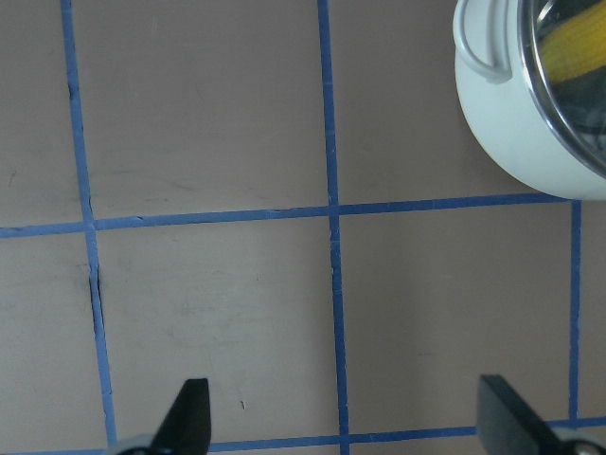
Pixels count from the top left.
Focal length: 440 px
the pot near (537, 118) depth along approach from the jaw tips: 5.7 inches
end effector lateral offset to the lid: 7.3 inches right
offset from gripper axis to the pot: 5.6 inches right, 4.6 inches up
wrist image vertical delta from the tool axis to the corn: 6.8 inches up
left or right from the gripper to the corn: Right
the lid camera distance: 13.2 inches
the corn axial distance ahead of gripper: 7.4 inches
